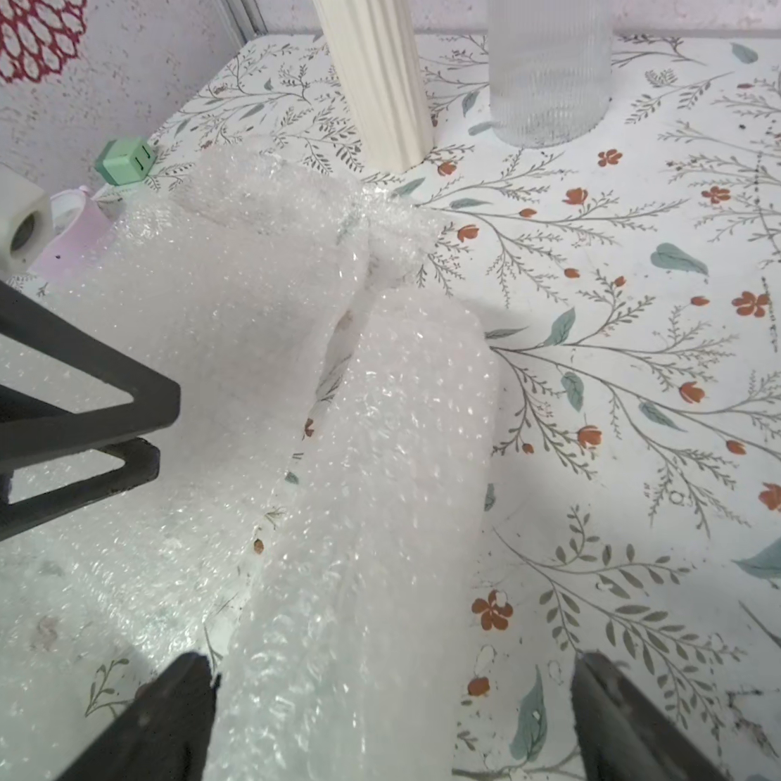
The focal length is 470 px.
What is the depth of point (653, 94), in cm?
35.0
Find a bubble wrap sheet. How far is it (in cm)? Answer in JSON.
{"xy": [221, 300], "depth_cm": 37.2}
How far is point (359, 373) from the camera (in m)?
0.197
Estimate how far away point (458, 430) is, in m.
0.185
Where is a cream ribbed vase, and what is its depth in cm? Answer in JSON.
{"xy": [390, 153], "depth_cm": 37.8}
